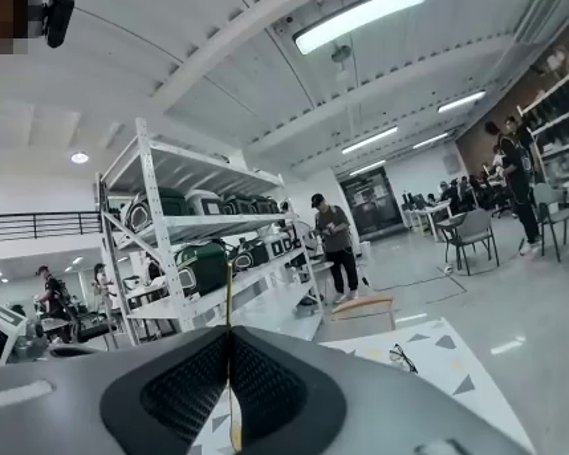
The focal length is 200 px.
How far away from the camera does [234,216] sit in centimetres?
128.0

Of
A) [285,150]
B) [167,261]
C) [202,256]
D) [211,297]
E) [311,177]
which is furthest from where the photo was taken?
[311,177]

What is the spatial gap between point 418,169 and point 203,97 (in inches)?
204.51

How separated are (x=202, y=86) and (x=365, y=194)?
4648 mm

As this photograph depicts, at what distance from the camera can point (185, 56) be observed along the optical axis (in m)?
1.255

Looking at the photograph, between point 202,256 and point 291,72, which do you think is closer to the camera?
point 202,256

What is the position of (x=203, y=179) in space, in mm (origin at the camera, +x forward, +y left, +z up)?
(1475, 631, 388)

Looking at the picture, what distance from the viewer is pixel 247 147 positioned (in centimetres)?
316.9

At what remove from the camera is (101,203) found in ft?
3.049

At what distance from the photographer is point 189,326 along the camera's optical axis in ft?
2.334

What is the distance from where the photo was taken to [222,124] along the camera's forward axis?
7.975 ft

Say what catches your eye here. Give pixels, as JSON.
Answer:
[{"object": "handle", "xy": [230, 292]}]

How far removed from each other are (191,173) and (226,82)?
48.65 inches

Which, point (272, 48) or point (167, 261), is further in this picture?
point (272, 48)

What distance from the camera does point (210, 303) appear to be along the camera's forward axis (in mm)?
862

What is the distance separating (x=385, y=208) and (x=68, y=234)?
30.029ft

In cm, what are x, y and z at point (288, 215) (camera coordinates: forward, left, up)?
(228.3, -4.7, 13.5)

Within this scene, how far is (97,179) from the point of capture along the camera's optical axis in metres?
0.927
